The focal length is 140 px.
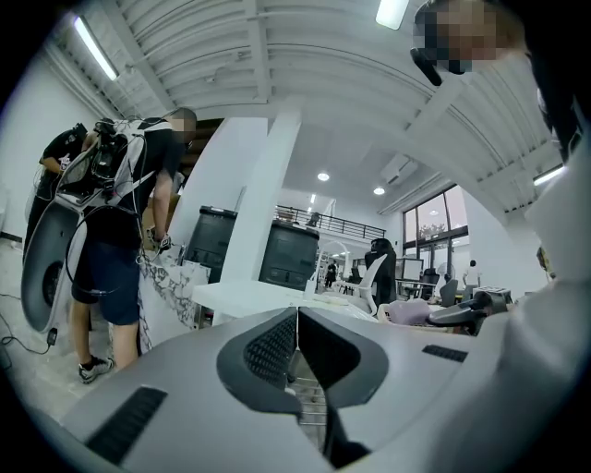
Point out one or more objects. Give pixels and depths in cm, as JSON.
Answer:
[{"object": "sink", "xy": [249, 295], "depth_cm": 58.0}]

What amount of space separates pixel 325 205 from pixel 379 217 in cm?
299.6

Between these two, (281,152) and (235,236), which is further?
(281,152)

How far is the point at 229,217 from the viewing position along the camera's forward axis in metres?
1.33

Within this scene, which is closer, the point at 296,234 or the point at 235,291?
the point at 235,291

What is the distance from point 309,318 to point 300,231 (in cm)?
124.1

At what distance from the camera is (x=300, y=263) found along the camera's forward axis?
1277 millimetres

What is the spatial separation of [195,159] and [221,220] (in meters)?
2.01

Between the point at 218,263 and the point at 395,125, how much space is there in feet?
9.21

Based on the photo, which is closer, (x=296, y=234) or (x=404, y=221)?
(x=296, y=234)

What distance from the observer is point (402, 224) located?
20.751ft

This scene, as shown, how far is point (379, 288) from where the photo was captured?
141.2cm

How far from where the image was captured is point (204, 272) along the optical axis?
818 mm

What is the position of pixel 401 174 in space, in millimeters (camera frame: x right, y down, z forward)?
(4354, -2592, 4656)

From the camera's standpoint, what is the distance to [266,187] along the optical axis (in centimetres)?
103.1

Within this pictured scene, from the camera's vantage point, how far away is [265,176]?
3.450ft

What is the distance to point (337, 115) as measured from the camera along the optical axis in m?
1.33

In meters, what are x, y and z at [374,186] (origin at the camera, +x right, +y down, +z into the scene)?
(3.691, -2.380, 5.818)
